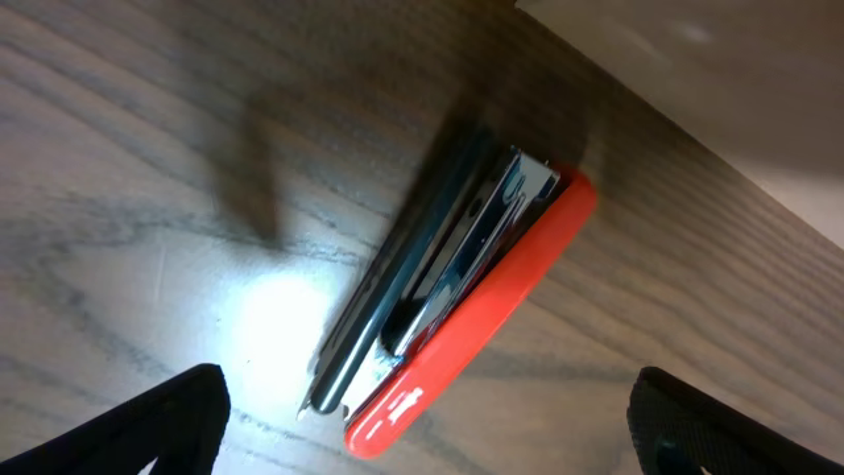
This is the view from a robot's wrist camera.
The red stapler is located 3 centimetres from the end effector's fingertips.
